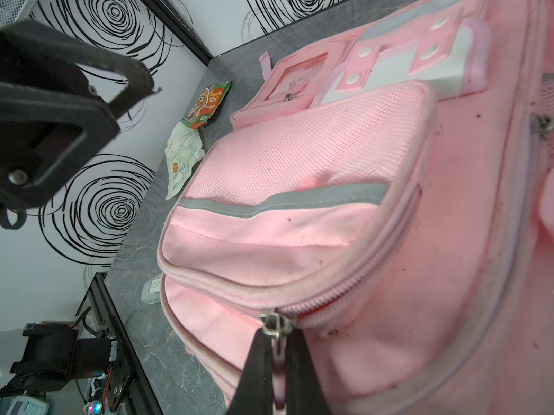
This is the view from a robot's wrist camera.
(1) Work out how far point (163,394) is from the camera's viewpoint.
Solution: 35.7 cm
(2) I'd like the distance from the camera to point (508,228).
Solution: 8.9 cm
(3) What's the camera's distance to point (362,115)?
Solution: 12.0 cm
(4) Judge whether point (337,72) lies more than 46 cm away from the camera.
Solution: no
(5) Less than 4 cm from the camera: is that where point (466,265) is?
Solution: no
